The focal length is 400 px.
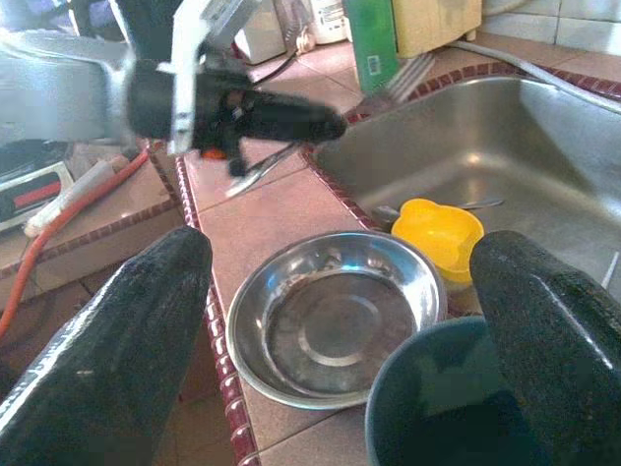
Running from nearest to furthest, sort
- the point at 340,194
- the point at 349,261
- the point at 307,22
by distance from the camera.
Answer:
the point at 349,261, the point at 340,194, the point at 307,22

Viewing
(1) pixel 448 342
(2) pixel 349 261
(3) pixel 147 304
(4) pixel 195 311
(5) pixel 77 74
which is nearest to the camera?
(3) pixel 147 304

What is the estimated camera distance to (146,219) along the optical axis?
732mm

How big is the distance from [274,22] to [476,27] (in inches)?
17.31

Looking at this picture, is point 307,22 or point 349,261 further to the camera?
point 307,22

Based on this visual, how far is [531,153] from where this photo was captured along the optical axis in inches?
22.13

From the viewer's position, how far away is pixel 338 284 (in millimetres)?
318

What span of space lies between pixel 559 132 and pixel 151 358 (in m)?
0.582

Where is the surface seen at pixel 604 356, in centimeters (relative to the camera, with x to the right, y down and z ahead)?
(4.2, 1.8, 5.7)

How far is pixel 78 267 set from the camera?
0.737 m

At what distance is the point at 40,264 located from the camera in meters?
0.714

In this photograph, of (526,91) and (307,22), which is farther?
(307,22)

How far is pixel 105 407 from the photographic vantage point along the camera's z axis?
57 mm

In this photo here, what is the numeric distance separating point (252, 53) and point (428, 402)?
87.2cm

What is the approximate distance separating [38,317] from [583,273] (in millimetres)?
907

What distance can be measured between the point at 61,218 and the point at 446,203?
69.7 cm

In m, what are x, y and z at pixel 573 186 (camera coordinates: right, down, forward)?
(0.343, -0.061, 0.519)

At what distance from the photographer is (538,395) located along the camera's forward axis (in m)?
0.073

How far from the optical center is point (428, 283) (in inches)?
10.37

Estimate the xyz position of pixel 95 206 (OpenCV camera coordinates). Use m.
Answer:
(-0.431, -0.052, 0.796)

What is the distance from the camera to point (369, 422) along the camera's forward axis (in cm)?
13.8

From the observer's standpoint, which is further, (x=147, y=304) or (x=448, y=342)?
(x=448, y=342)

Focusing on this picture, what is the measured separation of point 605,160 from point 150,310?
1.834ft
